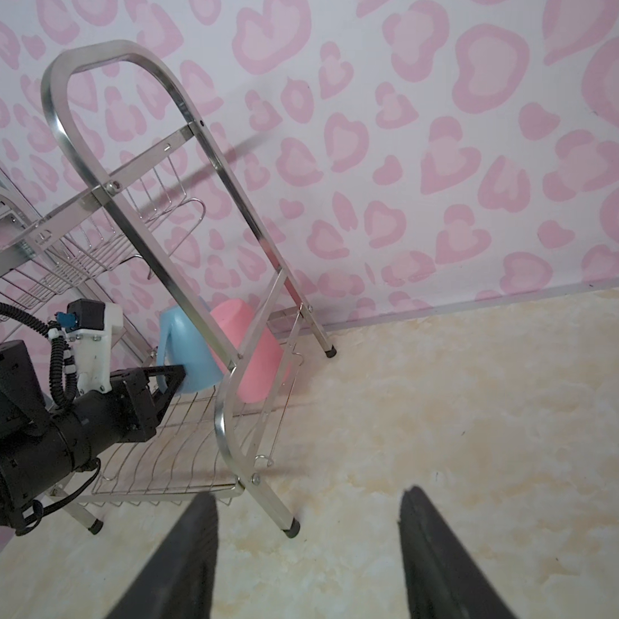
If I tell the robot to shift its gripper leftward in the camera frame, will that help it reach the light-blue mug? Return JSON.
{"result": "yes"}
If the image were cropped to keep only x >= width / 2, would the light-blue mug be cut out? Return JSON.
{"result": "yes"}
